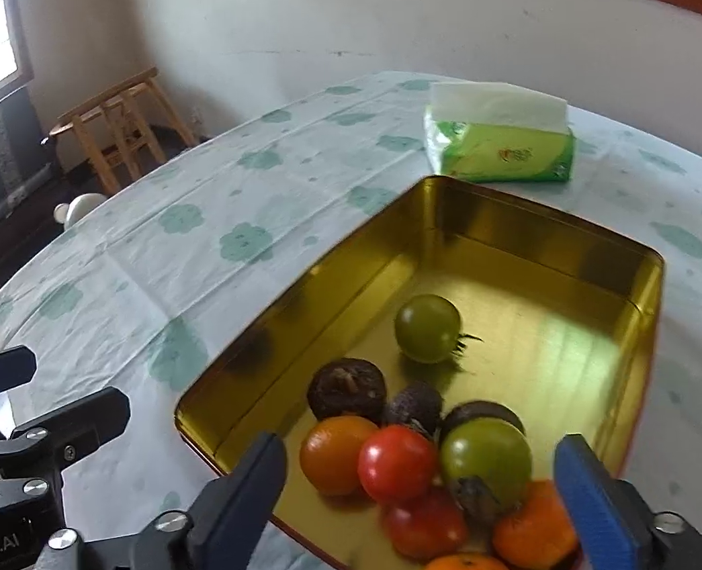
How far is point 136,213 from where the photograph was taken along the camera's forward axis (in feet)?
1.391

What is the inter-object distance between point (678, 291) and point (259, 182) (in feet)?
1.307

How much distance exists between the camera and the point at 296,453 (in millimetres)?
197

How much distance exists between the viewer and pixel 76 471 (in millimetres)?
200

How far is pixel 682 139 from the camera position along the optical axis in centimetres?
55.9

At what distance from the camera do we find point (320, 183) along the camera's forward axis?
0.400 m

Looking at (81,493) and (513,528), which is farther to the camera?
(81,493)

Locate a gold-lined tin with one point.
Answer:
(645,301)

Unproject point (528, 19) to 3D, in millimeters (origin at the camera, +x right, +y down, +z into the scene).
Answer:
(332, -562, 667)

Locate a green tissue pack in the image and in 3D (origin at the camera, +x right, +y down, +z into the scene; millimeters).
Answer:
[500, 143], at (127, -129, 336)

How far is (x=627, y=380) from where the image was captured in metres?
0.192

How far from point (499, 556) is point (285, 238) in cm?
27.4

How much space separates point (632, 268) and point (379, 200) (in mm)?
217

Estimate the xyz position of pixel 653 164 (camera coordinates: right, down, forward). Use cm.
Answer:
(35.5, -15.8, 38.6)

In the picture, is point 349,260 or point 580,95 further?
point 580,95

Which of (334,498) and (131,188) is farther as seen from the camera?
(131,188)

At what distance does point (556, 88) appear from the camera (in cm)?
71.2

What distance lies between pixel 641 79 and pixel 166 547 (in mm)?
879

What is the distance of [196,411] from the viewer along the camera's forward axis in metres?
0.181
